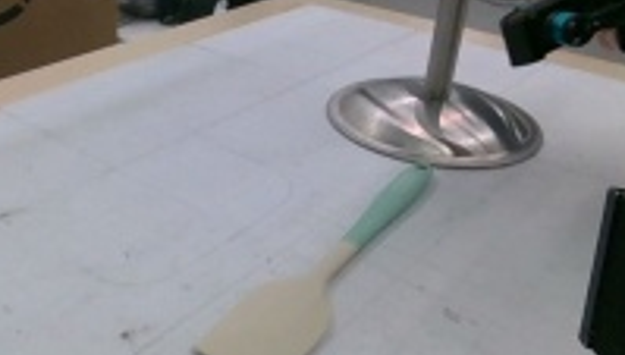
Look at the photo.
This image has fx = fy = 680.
Operator: please estimate depth for the spot at pixel (413, 252)
Robot: 36.9 cm.
Operator: Depth to the spot at pixel (321, 171), please.
Robot: 43.7 cm.
Operator: Which one's further back, the spot at pixel (67, 290) or the spot at pixel (607, 105)?
Robot: The spot at pixel (607, 105).
Operator: How far away does the spot at pixel (186, 196) sit from the point where this was shot?
Robot: 39.2 cm.
Operator: Based on this photo, what's the distance between the spot at pixel (111, 249) and the spot at pixel (186, 196)?
Robot: 6.6 cm.
Operator: I want to know how far the spot at pixel (111, 249) is from the camera.
Robot: 34.0 cm.
Operator: Could you estimate how far the spot at pixel (193, 306) is from the camera?
Robot: 30.9 cm.
Operator: What is the direct line distance between the spot at pixel (607, 105) and the spot at pixel (321, 171)?
Robot: 27.5 cm.
